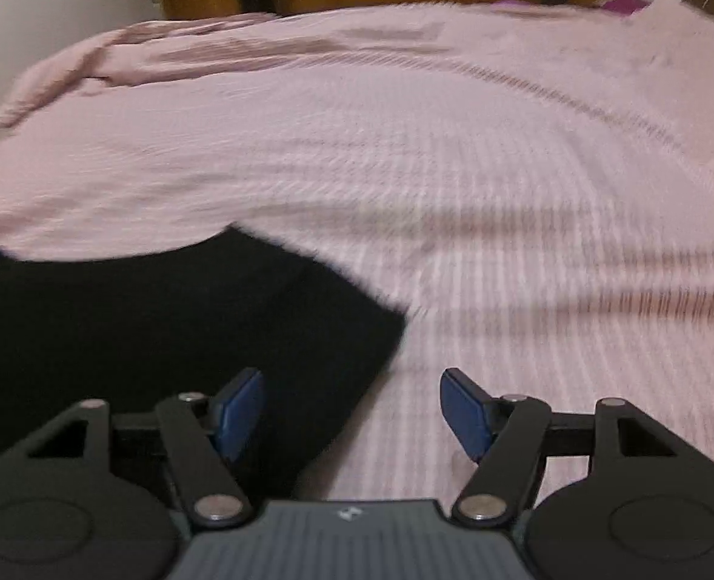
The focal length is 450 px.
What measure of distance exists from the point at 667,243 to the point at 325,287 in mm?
204

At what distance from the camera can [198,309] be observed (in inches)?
8.78

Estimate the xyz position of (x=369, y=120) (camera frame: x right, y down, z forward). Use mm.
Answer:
(13, -169, 430)

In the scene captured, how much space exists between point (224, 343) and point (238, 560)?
0.162 meters

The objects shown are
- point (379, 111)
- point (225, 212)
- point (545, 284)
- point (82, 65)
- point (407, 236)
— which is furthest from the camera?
point (82, 65)

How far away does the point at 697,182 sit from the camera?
279 millimetres

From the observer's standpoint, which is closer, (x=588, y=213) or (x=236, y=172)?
(x=588, y=213)

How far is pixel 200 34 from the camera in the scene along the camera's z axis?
873 mm

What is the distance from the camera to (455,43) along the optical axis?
686 mm

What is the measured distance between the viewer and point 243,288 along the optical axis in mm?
249

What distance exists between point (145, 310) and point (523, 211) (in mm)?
228

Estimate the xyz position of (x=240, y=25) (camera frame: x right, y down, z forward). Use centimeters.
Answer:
(-27.0, -61.2, 89.6)

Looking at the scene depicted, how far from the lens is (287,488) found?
0.146 m

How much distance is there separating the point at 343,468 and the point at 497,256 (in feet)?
0.483

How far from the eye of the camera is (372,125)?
0.417 meters

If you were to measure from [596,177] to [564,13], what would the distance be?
37.24 inches

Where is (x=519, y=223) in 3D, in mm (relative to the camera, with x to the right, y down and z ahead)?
(99, -40, 261)

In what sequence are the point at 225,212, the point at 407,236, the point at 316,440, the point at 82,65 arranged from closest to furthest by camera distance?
the point at 316,440, the point at 407,236, the point at 225,212, the point at 82,65

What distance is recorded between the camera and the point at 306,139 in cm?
40.6

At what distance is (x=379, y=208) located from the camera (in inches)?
11.50

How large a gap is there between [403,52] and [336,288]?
0.560m

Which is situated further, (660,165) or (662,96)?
(662,96)
